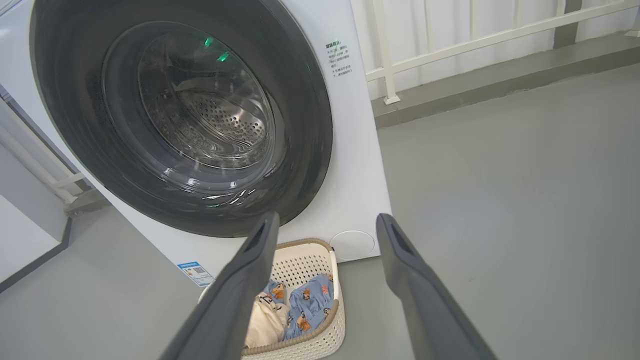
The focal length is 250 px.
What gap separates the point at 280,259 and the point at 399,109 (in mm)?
871

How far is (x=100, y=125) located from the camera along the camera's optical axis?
16.12 inches

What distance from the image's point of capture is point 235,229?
19.39 inches

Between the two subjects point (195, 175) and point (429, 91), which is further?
point (429, 91)

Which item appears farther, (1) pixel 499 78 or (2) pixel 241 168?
(1) pixel 499 78

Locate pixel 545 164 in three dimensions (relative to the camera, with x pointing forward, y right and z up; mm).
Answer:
(675, 637, 40)

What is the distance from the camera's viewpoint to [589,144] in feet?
2.226

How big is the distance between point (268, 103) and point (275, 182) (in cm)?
13.5

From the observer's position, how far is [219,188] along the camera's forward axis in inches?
19.57

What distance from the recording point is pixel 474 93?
107.0 centimetres

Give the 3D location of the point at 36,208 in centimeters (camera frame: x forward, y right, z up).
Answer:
(129.1, -153.8, -16.3)

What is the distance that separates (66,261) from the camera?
1095 mm

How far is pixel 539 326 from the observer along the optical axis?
39.6 centimetres

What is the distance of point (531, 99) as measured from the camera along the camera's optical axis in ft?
3.163

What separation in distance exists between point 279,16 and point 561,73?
1298 mm

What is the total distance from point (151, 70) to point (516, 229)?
793mm

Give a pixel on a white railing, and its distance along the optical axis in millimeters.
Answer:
[450, 51], 1064 millimeters

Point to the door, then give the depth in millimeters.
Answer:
[310,124], 354 millimeters

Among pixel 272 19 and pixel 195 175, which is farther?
pixel 195 175
